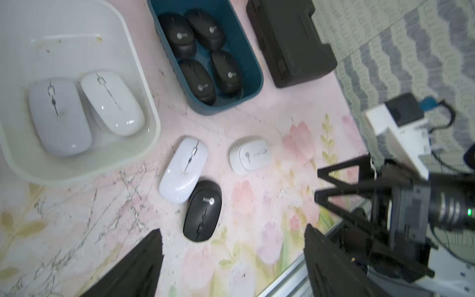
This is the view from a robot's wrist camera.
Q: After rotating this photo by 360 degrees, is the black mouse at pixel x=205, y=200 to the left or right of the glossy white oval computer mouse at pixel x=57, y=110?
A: Right.
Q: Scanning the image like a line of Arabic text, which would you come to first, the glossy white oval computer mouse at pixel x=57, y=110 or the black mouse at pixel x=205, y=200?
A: The black mouse.
